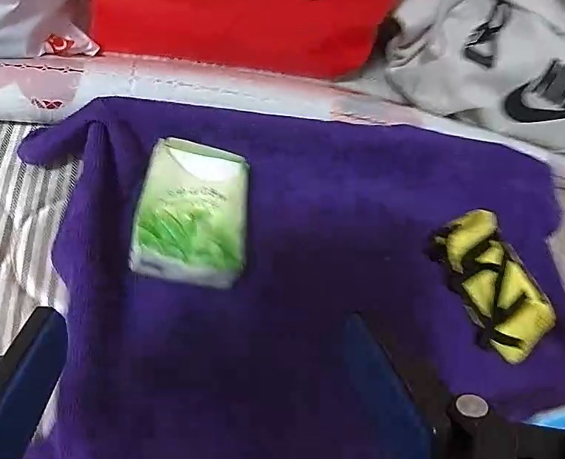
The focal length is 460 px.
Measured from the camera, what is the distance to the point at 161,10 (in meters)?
0.285

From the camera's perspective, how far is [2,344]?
7.15 inches

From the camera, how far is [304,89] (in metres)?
0.307

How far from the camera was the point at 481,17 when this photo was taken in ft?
1.094

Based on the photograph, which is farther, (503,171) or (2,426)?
(503,171)

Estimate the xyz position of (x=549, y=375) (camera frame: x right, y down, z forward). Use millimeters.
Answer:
(193, 105, 272)

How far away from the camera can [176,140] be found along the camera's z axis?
24.0cm

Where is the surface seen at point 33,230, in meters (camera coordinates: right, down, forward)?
(-0.132, 0.002, 0.217)

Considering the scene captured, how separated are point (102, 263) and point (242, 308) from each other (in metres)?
0.078

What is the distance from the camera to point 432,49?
357 mm

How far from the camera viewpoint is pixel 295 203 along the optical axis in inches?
11.20

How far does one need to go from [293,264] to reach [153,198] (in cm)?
8.9

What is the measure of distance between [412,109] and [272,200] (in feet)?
0.482

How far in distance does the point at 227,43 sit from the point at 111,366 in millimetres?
245

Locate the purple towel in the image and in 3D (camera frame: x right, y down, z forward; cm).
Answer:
[287, 274], at (0.3, 2.5, 25.7)

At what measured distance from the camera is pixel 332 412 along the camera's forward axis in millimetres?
221

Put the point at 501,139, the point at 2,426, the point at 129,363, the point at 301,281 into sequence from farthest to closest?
the point at 501,139 > the point at 301,281 > the point at 129,363 > the point at 2,426

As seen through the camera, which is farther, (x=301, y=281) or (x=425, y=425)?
(x=301, y=281)
